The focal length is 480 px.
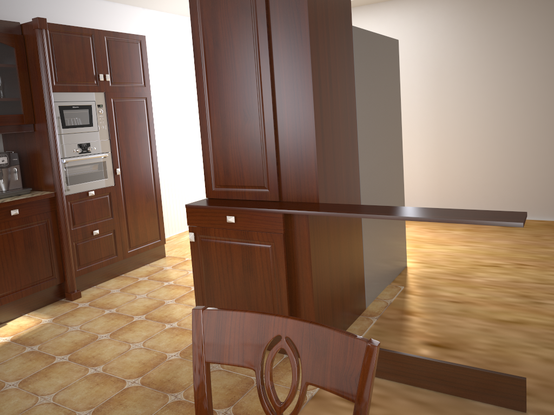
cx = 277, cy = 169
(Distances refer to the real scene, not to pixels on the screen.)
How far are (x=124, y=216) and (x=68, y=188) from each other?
0.58m

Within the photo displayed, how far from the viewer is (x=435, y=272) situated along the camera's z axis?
11.9ft

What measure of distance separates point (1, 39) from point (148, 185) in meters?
1.61

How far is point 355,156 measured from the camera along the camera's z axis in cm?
287

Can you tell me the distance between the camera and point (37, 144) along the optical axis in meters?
3.50

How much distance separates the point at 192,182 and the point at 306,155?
3380 mm

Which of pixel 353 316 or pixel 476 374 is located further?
pixel 353 316

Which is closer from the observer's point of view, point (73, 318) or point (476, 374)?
point (476, 374)

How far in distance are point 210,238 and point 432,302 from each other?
1510 mm

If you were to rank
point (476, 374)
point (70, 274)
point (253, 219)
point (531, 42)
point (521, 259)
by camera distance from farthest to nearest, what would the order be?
1. point (531, 42)
2. point (521, 259)
3. point (70, 274)
4. point (253, 219)
5. point (476, 374)

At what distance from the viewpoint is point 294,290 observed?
2.45 meters

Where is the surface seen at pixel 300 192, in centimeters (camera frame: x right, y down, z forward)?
(12, 12, 250)

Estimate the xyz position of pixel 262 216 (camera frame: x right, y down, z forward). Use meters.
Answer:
(-0.07, 0.24, 2.41)

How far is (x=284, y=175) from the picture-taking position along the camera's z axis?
8.32 feet

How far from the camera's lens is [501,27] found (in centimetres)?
488

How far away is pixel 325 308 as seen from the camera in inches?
98.9

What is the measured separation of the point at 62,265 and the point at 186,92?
8.56 ft

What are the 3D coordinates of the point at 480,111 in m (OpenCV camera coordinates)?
(2.17, -0.62, 5.09)

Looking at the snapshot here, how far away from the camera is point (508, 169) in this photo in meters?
5.03

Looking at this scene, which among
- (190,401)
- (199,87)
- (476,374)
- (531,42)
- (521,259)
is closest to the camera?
(476,374)

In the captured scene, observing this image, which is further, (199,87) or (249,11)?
(199,87)

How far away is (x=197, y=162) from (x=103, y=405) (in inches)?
146

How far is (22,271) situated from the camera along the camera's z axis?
3279 millimetres
